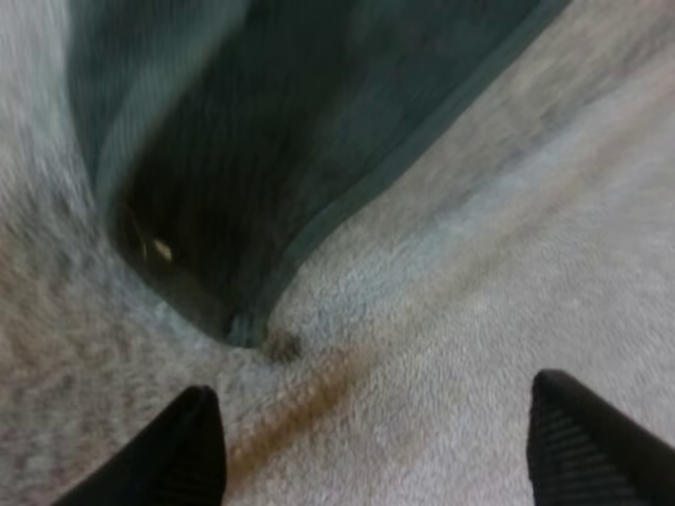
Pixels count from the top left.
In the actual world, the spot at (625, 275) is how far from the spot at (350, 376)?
0.104 meters
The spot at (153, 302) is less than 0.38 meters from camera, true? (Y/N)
Y
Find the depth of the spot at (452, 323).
0.201 meters
